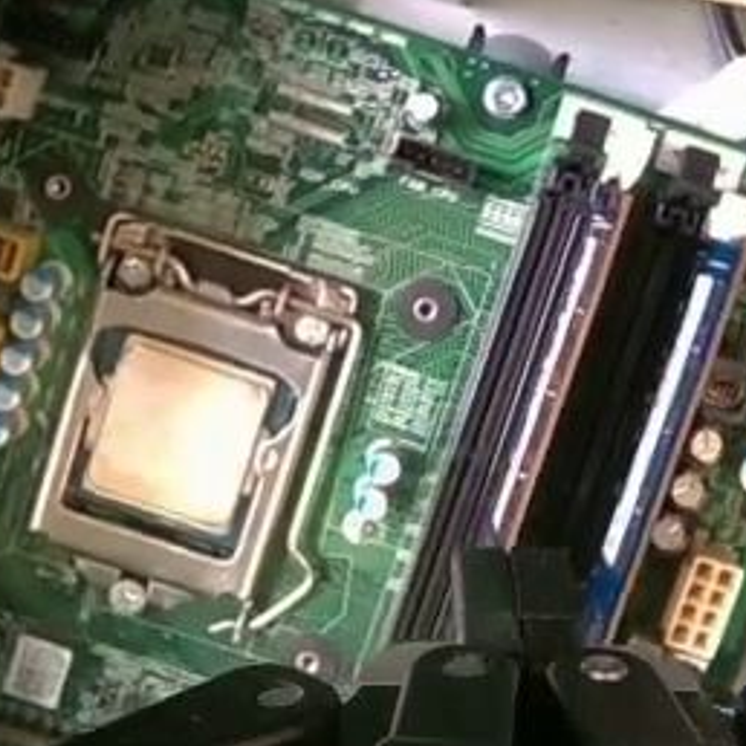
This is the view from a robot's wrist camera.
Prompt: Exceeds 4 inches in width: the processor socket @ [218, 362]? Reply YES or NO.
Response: NO

